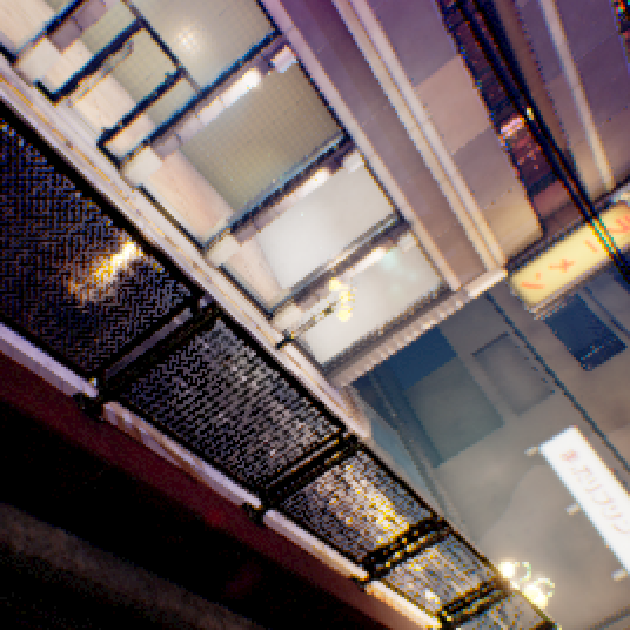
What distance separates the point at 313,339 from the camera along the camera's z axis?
73.8ft

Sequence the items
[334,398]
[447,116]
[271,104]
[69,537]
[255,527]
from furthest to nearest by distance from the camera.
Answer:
[271,104] > [334,398] > [447,116] > [255,527] > [69,537]

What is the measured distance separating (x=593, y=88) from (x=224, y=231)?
888 centimetres

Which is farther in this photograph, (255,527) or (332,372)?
(332,372)

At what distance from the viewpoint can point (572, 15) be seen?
16714 millimetres

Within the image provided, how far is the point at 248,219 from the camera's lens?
17.5m

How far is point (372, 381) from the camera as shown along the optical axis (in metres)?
31.6

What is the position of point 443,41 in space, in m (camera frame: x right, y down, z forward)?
(2.48, -5.39, 16.03)

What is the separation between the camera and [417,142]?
1741 centimetres

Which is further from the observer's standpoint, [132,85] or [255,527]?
[132,85]

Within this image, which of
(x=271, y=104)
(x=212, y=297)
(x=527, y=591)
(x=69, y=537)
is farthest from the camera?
(x=271, y=104)

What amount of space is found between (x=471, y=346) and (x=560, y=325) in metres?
3.58

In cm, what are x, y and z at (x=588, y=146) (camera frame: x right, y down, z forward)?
(642, -387, 1910)

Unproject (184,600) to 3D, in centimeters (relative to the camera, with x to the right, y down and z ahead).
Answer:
(-121, 264, 659)

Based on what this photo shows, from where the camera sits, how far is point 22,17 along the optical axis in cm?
1691

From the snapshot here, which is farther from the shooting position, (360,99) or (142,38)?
(142,38)

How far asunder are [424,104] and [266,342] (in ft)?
20.5

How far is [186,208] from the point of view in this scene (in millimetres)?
19666

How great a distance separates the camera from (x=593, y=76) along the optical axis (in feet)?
58.6

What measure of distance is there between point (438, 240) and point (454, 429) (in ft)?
58.9

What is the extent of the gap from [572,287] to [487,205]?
293 centimetres

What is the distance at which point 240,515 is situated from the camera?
272 inches

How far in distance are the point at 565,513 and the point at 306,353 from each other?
11639 millimetres
